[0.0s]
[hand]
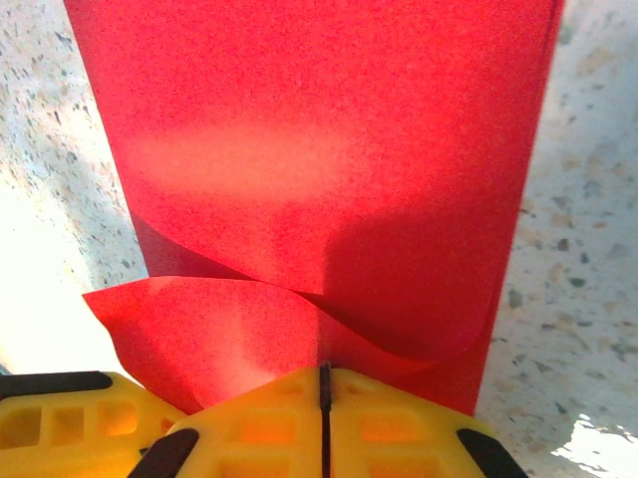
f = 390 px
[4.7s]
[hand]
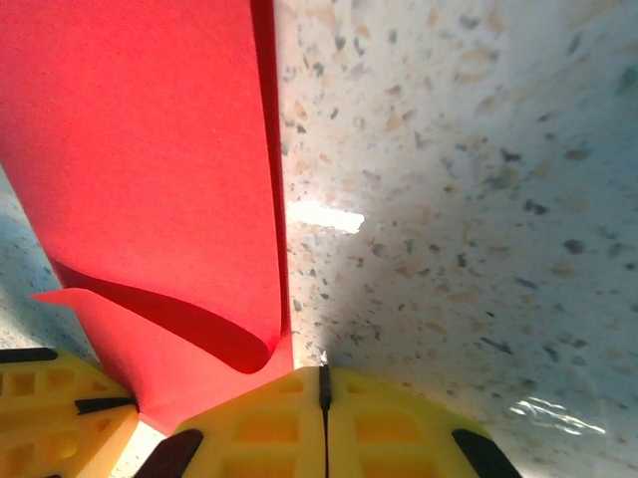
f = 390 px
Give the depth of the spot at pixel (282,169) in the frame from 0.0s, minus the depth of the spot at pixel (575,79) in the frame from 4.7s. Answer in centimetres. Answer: 2.7
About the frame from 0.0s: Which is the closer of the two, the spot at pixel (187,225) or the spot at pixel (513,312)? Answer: spot at pixel (513,312)
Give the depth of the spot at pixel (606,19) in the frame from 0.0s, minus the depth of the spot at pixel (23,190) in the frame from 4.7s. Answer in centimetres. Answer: -8.2
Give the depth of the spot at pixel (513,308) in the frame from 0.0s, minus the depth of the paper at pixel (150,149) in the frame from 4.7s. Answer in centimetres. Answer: -2.8
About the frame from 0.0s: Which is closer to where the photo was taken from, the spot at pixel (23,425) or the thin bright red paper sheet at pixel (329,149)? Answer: thin bright red paper sheet at pixel (329,149)
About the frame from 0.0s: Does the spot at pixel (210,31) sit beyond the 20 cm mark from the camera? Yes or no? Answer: no
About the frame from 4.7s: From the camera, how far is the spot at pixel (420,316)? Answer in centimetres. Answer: 7.4
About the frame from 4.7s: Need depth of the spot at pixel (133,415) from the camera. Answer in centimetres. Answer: 16.3
